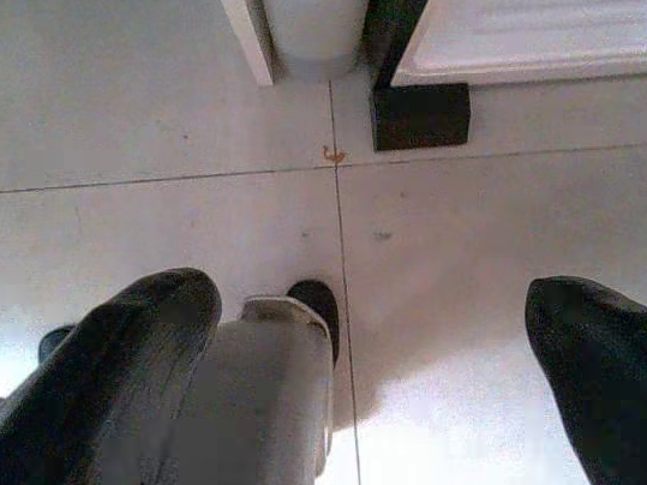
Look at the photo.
Estimate how far from the lens the red-capped bottle at column 315, row 0 is. Report lengths in centimetres.
Answer: 40.4 cm.
What is the depth value of point column 495, row 421, in centimetres?
Answer: It's 60.9 cm away.
In this photo, does point column 161, row 462 lie less than 3.7 cm from the point the shot was taken from? Return a boolean.
Answer: False
depth of point column 474, row 478
Report lengths in centimetres.
Answer: Looks like 61.6 cm.
